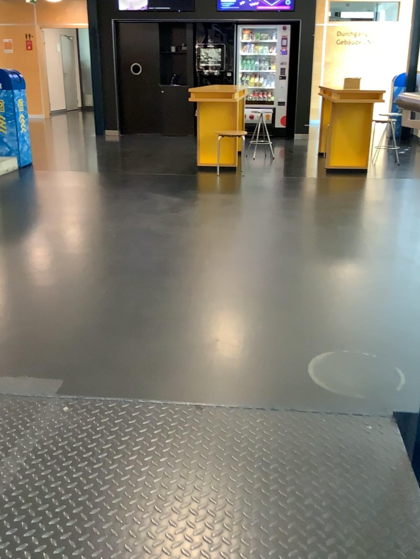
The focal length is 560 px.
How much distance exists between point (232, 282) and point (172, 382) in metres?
1.04

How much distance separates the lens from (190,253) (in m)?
3.42

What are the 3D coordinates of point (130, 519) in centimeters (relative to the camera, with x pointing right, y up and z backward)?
(-20, -59, -141)

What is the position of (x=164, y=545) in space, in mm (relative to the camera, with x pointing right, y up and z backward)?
(-106, -620, -1329)

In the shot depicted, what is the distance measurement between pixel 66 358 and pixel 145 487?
31.8 inches

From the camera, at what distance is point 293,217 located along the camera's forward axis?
4252mm

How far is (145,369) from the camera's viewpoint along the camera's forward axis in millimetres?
2102

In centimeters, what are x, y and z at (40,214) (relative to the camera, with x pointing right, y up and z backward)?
(-131, 50, -435)

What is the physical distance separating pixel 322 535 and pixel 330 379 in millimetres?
749

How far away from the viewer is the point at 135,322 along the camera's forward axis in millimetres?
2494

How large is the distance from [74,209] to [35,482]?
321 centimetres

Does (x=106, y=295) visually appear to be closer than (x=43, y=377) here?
No

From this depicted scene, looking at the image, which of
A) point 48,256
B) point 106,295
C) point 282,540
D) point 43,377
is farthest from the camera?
point 48,256

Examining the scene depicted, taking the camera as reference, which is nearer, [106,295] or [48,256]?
[106,295]

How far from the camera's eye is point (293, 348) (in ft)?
7.44

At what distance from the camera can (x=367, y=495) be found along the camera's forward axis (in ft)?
4.82

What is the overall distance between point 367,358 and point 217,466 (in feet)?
2.84

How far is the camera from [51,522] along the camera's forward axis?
4.59 ft

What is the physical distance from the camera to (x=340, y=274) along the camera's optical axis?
10.1 feet

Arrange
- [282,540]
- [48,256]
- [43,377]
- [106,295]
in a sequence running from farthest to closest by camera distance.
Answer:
[48,256]
[106,295]
[43,377]
[282,540]

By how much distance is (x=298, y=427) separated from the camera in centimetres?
177

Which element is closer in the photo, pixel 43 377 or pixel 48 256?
pixel 43 377

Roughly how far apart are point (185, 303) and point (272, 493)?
132cm
